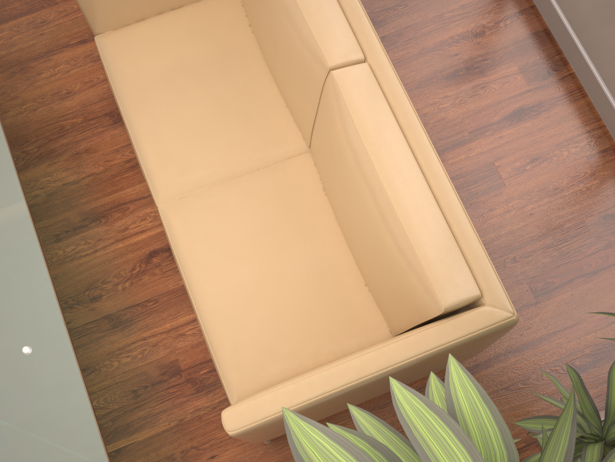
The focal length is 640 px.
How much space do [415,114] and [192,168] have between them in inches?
32.8

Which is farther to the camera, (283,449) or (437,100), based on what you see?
(437,100)

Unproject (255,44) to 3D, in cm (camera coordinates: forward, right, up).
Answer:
(254, -20, 70)

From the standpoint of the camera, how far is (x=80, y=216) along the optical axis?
2745 millimetres

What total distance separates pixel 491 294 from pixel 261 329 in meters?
0.77

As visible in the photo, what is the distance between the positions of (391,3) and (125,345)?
6.34 ft

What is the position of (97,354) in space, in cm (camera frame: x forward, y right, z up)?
(253, -84, -49)

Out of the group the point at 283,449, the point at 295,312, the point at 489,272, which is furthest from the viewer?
the point at 283,449

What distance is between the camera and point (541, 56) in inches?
116

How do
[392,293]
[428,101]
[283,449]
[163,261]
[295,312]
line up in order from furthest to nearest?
[428,101]
[163,261]
[283,449]
[295,312]
[392,293]

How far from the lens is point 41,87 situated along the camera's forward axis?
297cm

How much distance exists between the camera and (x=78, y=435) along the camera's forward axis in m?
1.88

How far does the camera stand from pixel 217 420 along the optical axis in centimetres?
243

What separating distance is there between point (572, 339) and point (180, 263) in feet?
5.06

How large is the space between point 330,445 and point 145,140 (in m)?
1.98

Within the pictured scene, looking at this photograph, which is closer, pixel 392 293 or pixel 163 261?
pixel 392 293

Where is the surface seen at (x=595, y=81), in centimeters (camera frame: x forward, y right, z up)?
(278, 120, 61)

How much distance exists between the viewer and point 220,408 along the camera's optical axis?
8.02 feet

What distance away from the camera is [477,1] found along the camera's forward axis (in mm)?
3064

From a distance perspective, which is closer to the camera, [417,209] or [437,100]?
[417,209]

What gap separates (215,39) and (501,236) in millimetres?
1371

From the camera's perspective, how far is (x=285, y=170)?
92.7 inches

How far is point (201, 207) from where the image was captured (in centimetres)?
229
